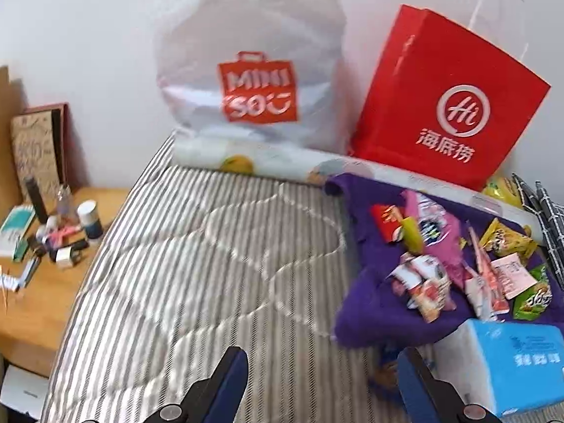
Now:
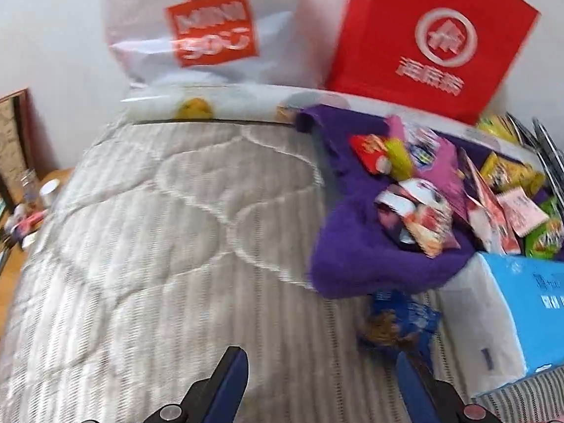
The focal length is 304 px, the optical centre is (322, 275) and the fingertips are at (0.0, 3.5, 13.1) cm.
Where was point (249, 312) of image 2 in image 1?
[286, 355]
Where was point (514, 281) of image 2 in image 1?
[493, 344]
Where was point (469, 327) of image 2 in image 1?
[454, 377]
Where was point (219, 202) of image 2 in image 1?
[261, 259]
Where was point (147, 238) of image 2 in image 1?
[199, 285]
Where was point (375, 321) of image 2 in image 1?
[382, 368]
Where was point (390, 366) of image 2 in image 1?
[391, 404]
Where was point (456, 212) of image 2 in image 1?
[454, 282]
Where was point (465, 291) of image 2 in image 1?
[454, 349]
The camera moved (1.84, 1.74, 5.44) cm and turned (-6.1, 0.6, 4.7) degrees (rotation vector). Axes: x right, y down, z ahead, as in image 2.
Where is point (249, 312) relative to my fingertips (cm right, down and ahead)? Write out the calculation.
Match in image 1: (286, 355)
Lens distortion: small
Corrected for the turn = (286, 355) rotated by (6.1, -0.6, -4.7) degrees = (289, 324)
Shift in x = 289 - 249 = 40 px
Pixels from centre = 289 - 322 = -33 px
Depth = (focal length · move right - pixels from centre · move ahead) / shift = (304 · 1.84 - (-33) · 5.44) / 40 = (559.36 - (-179.52)) / 40 = 738.88 / 40 = 18.5 cm
Right of the camera = (x - centre x) · depth / focal length = (249 - 322) · 18.5 / 304 = -4.4 cm
Down from the camera = (y - centre y) · depth / focal length = (312 - 275) · 18.5 / 304 = 2.3 cm
Offset = (right, down, depth) - fingertips = (-4.4, 2.3, 18.5) - (0.0, 3.5, 13.1) = (-4.4, -1.2, 5.4) cm
Would the fingertips close on that exact spot? no
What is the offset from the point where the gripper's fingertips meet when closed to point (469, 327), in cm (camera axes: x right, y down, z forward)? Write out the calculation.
Match in image 1: (454, 377)
Lens distortion: too large to triangulate
Estimated depth ≈ 19.1 cm
Right of the camera ≈ 10.2 cm
Down from the camera ≈ 3.7 cm
Offset = (right, down, depth) - fingertips = (10.2, 3.7, 19.1) - (0.0, 3.5, 13.1) = (10.2, 0.2, 6.0) cm
Would the fingertips close on that exact spot? no
